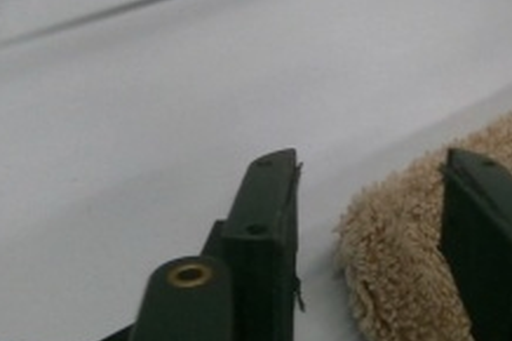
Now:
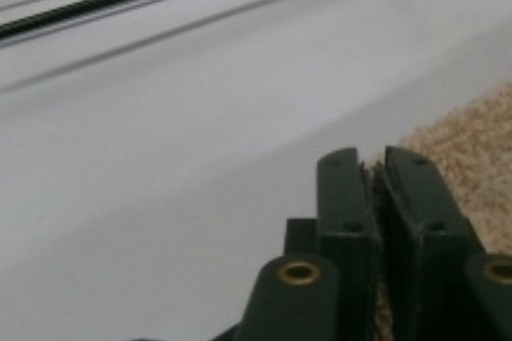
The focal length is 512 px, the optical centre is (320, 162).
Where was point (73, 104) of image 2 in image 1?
[114, 52]
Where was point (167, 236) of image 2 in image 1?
[213, 206]
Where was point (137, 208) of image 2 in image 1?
[180, 172]
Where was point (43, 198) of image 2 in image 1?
[78, 155]
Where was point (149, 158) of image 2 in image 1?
[194, 117]
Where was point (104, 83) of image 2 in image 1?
[148, 30]
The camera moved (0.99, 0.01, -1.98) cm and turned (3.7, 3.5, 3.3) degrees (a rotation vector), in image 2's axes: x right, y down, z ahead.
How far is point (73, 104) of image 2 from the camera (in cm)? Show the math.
Same point in image 1: (114, 52)
Lens distortion: small
Corrected for the turn = (114, 52) rotated by (-3.7, -3.5, -3.3) degrees = (74, 97)
Parallax in y = 97 - 104 = -7 px, too small to triangulate
Estimated depth ≈ 17.3 cm
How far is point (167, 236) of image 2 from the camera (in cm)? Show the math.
Same point in image 1: (213, 206)
Lens distortion: small
Corrected for the turn = (213, 206) rotated by (-3.7, -3.5, -3.3) degrees = (183, 248)
Parallax in x = 183 - 167 = 16 px
Pixels from centre = 183 - 320 = -137 px
Depth = (focal length × move right - pixels from centre × move ahead) / parallax = (512 × 0.99 - (-137) × (-1.98)) / 16 = (506.88 - 271.26) / 16 = 235.62 / 16 = 14.7 cm
